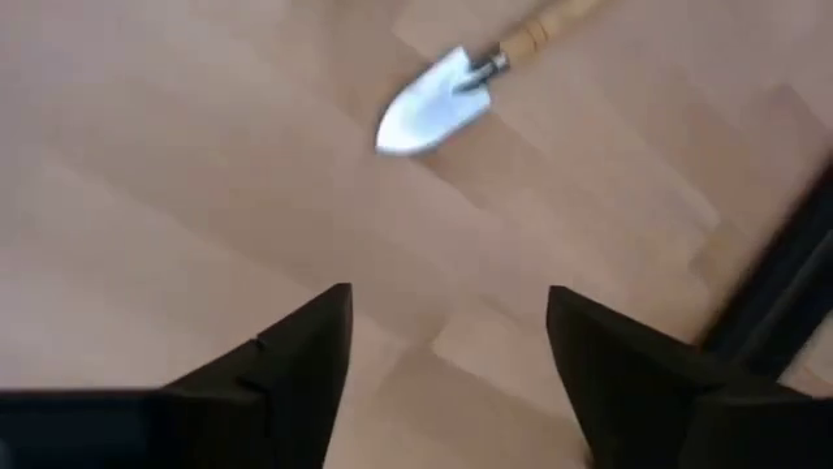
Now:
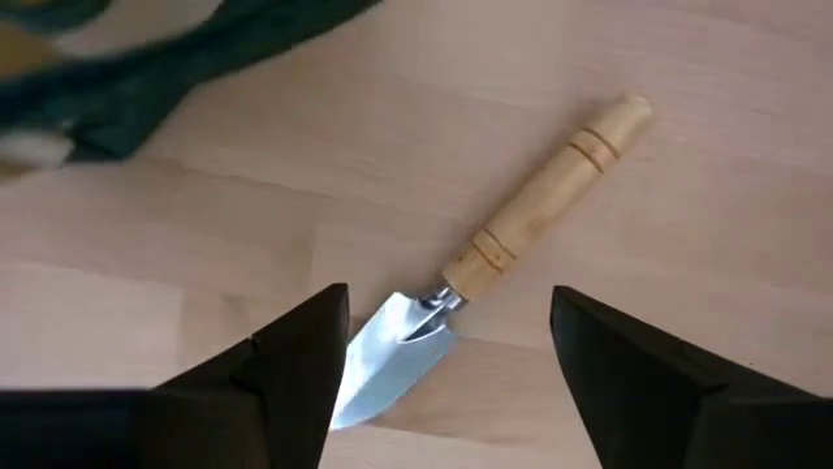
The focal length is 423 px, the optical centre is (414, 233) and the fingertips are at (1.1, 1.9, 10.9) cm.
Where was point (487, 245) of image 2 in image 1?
[534, 27]
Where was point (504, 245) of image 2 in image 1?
[544, 28]
